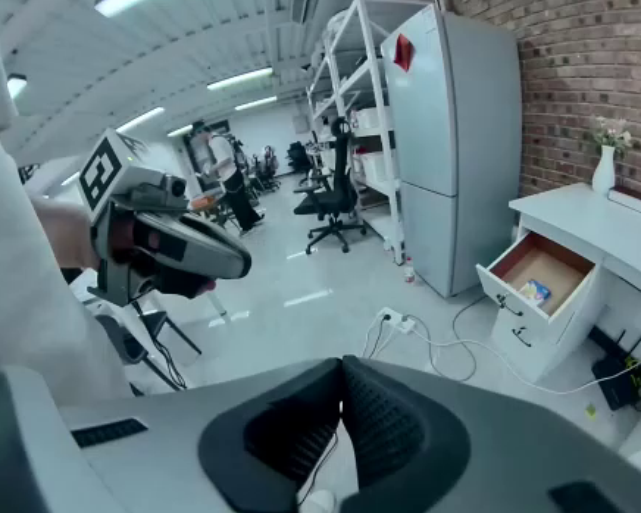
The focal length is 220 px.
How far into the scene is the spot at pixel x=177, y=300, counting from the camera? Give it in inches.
83.4 inches
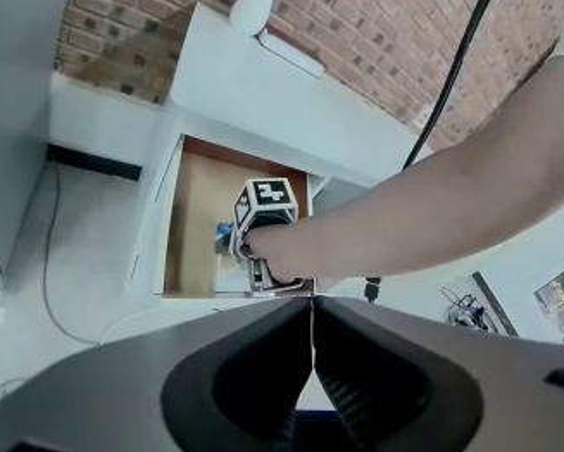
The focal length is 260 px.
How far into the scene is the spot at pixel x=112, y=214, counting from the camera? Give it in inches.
38.1 inches
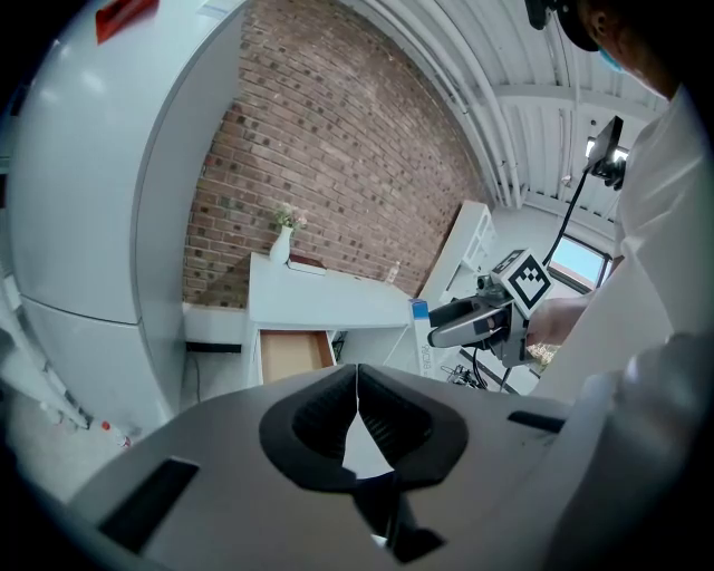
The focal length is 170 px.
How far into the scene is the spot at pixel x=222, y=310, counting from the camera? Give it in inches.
36.0 inches
